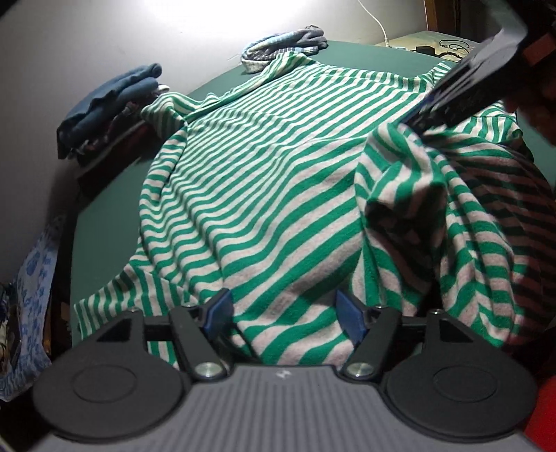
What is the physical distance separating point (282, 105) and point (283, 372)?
1.265 feet

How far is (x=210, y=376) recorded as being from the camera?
0.058 meters

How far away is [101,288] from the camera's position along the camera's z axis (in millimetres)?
256

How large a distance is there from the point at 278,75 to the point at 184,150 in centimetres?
25.4

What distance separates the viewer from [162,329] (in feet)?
0.292

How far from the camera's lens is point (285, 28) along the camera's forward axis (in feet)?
2.156

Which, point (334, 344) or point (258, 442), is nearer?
point (258, 442)

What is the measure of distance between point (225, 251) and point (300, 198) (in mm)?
72

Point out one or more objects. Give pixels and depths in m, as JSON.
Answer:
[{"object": "green-and-white striped shirt", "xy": [271, 180], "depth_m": 0.243}, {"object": "green bed", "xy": [114, 194], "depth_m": 0.390}, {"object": "crumpled blue-grey garment", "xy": [284, 42], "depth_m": 0.517}]

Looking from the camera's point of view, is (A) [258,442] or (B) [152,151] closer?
(A) [258,442]

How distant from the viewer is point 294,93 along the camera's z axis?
388mm

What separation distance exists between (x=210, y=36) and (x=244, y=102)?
0.373 meters

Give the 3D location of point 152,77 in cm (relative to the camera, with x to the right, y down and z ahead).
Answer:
(-26.6, -30.7, 39.6)

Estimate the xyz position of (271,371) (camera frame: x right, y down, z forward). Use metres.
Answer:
(-0.004, 0.036, 0.060)

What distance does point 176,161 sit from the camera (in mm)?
355

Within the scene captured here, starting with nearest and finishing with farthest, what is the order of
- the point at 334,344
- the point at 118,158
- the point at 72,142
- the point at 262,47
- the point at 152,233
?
the point at 334,344 → the point at 152,233 → the point at 72,142 → the point at 118,158 → the point at 262,47

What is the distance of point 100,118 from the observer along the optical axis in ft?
1.171

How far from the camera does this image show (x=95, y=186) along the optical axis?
41.8 cm
